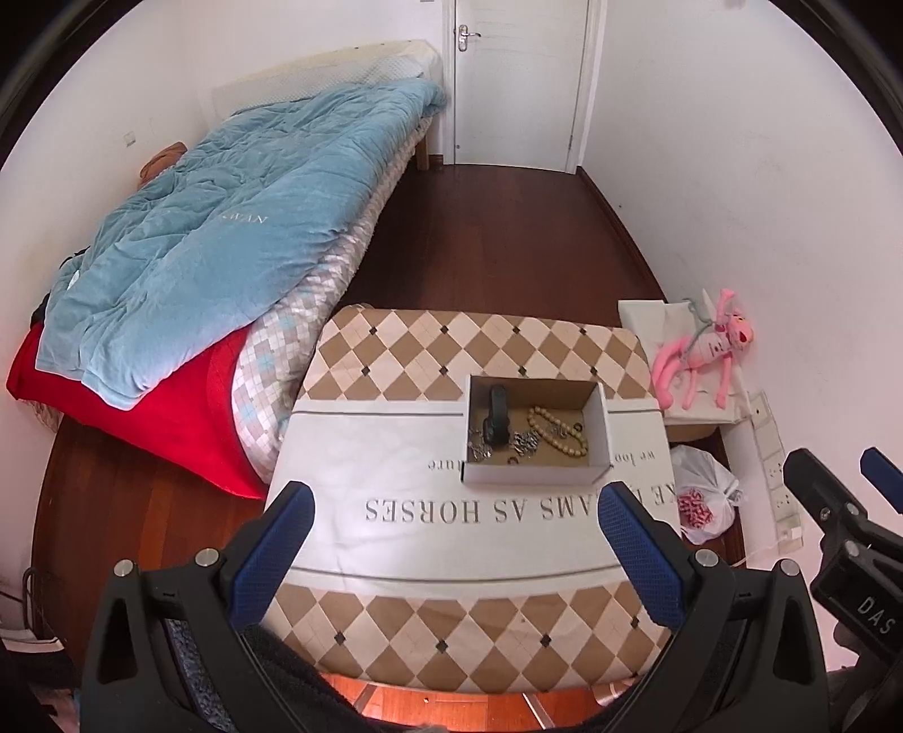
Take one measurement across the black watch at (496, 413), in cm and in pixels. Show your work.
Physical size ≈ 8.3 cm
Opposite edges: (496, 384), (496, 447)
Apparent size = 447 - 384 = 63 px
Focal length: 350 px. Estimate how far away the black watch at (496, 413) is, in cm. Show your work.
Depth = focal length * physical size / apparent size = 350 * 8.3 / 63 = 46.1 cm
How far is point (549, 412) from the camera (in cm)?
48.9
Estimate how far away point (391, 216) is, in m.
1.640
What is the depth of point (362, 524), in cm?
39.9
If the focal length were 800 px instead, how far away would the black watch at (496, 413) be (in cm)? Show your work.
Depth = focal length * physical size / apparent size = 800 * 8.3 / 63 = 105.4 cm
